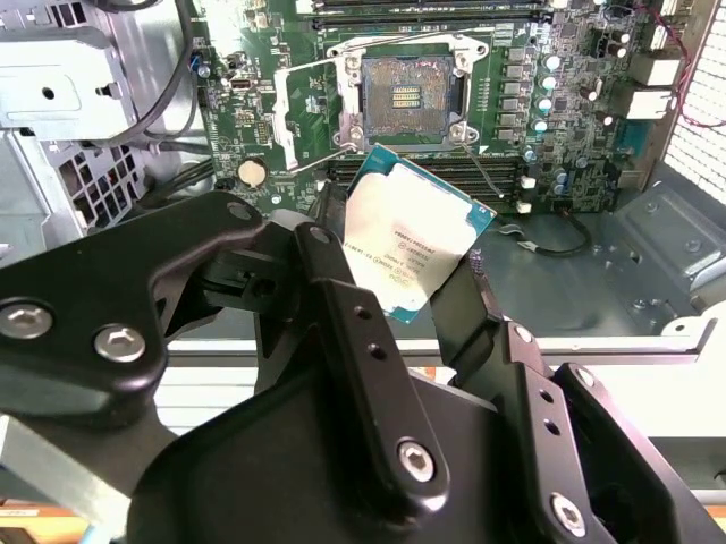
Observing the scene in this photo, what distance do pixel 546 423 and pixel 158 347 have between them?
71 millimetres

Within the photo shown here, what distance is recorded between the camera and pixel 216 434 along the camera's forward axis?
0.198 feet

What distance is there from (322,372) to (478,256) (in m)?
0.090

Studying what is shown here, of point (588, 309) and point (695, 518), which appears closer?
point (695, 518)

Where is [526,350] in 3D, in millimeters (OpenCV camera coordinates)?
(42, 21, 114)

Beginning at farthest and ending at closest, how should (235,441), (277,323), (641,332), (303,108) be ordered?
(303,108) → (641,332) → (277,323) → (235,441)

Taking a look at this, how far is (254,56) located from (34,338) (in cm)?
27.8

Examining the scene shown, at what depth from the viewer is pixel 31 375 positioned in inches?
2.16

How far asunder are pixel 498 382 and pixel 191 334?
0.594ft

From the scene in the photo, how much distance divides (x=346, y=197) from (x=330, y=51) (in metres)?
0.189

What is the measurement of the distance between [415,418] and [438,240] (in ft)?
0.276

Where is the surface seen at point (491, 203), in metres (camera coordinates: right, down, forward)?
(0.100, -0.051, 0.343)

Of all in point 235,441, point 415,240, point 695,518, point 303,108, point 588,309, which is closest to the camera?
point 235,441

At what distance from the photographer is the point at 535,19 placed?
0.272 metres

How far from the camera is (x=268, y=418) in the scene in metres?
0.065

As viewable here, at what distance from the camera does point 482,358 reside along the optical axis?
0.391ft

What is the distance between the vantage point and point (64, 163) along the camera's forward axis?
0.264 metres

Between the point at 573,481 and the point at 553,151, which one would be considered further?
the point at 553,151

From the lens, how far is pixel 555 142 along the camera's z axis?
12.49 inches

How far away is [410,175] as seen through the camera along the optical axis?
0.443 ft

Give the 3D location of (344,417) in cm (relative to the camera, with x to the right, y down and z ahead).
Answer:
(-0.3, 2.3, 6.9)

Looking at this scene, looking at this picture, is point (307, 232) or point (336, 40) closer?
point (307, 232)

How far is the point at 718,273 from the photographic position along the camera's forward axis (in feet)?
0.714
